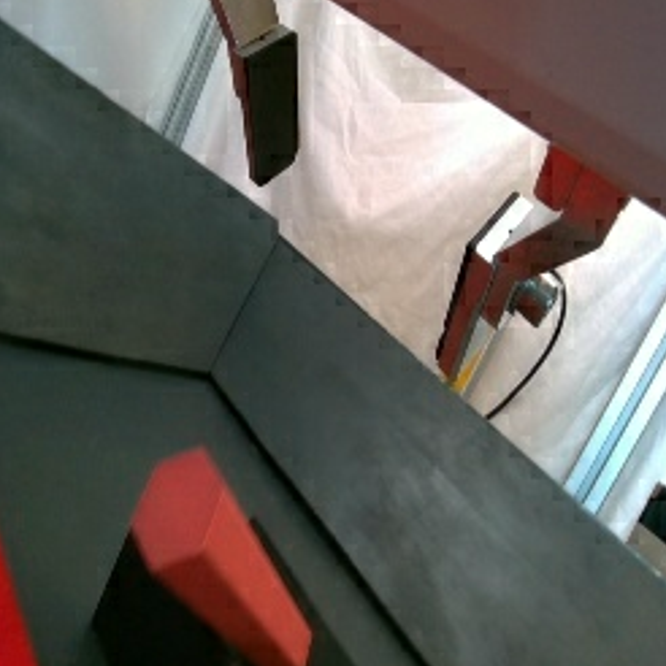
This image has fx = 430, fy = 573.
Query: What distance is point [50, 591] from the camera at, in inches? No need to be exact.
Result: I'd estimate 8 inches.
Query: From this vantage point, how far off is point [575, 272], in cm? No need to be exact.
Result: I'd estimate 54 centimeters.
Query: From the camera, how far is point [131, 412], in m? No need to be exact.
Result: Point [131, 412] sits about 0.37 meters away.
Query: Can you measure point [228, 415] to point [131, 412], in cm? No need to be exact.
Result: Best guess: 13 centimeters.
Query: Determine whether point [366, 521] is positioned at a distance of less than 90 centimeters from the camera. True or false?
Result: True.
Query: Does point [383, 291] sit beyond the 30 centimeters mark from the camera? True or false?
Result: True.
